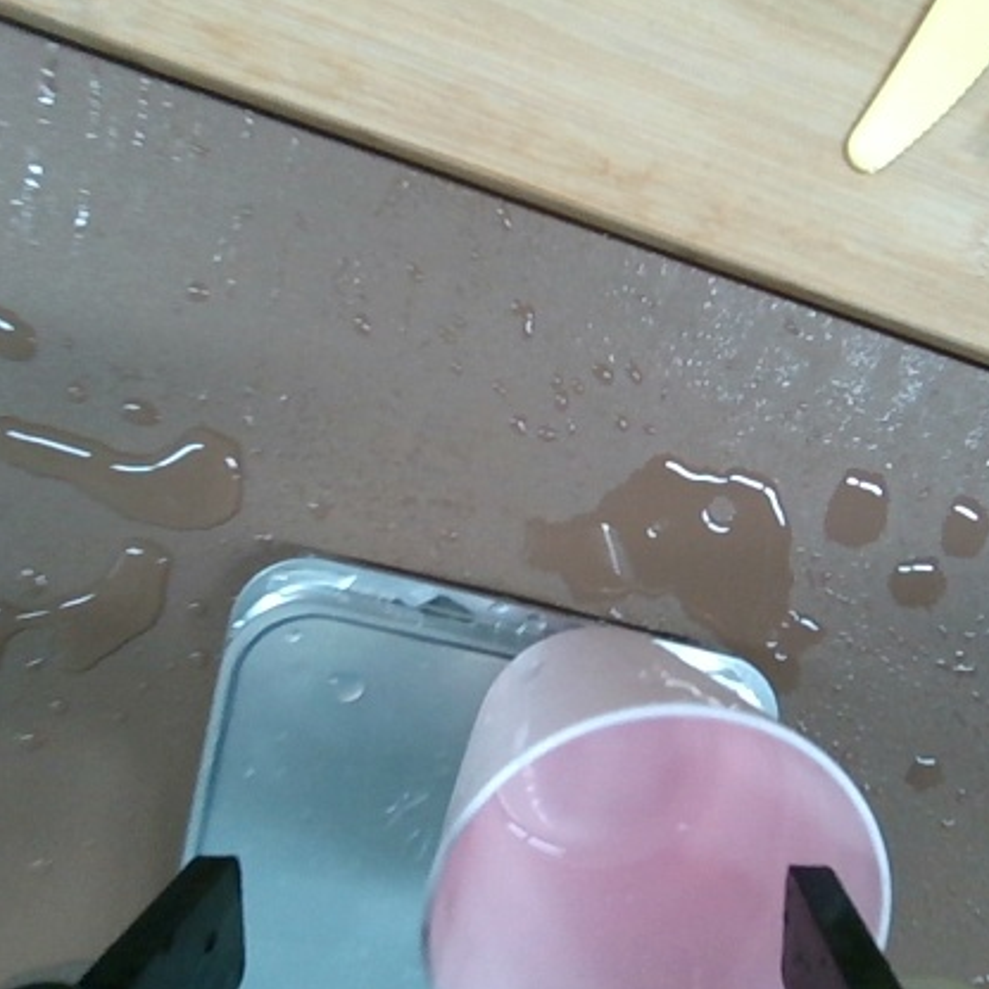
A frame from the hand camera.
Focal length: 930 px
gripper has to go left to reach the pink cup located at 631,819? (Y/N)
N
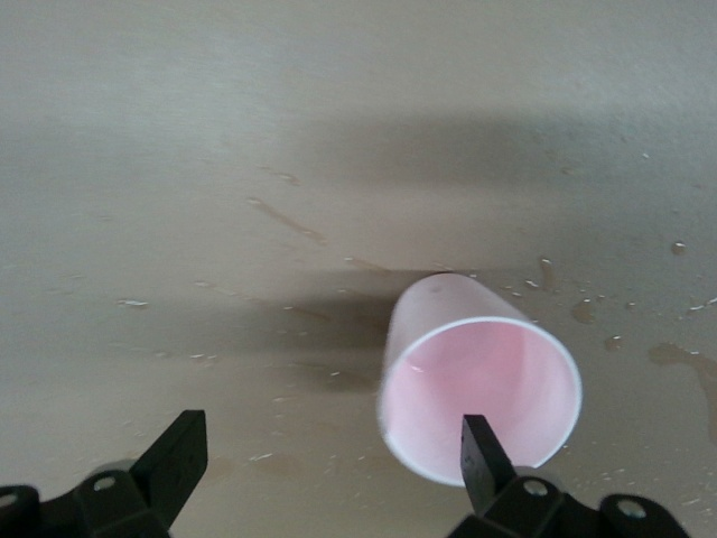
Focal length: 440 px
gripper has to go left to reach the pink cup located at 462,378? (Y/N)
N
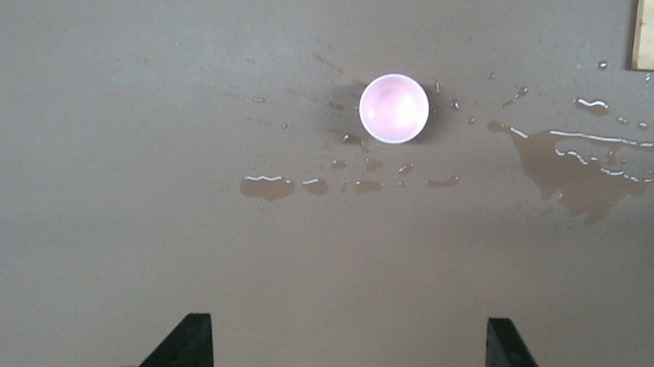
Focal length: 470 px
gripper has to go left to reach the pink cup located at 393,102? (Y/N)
N
